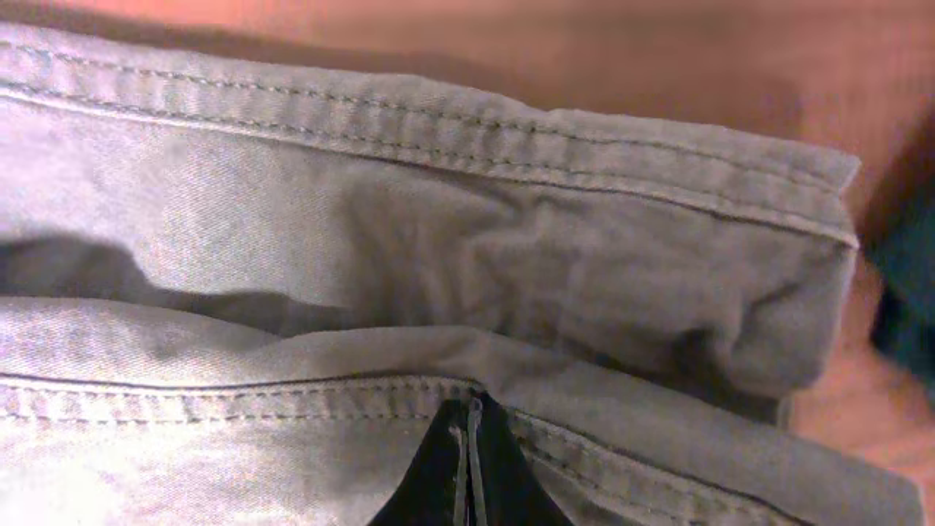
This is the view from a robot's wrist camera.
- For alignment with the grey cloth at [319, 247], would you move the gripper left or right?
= left
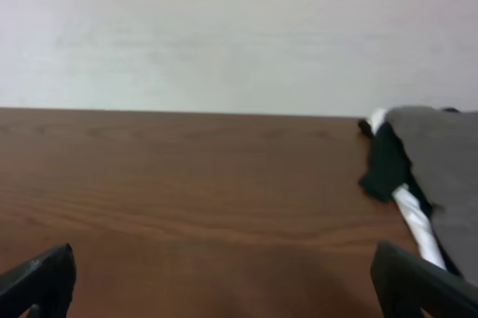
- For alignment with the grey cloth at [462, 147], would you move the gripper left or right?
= right
